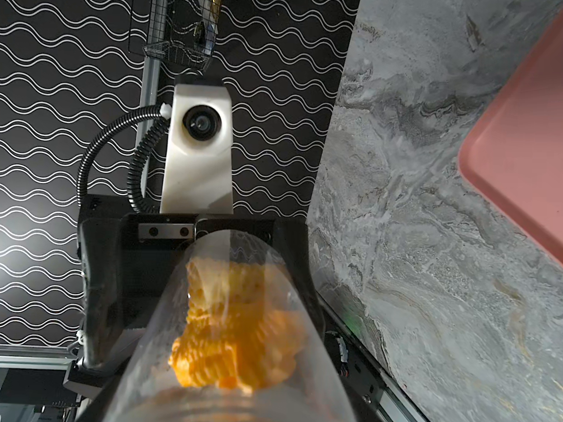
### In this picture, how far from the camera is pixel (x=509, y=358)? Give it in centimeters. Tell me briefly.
31.9 cm or so.

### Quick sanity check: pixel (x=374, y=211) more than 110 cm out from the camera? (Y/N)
N

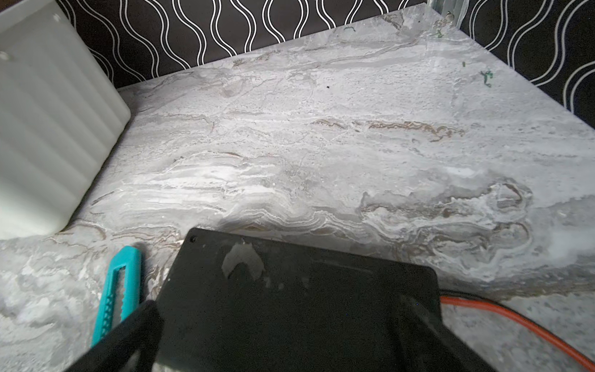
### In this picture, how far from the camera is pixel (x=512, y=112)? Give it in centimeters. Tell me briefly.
20.9 cm or so.

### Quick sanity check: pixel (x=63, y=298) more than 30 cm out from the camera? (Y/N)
N

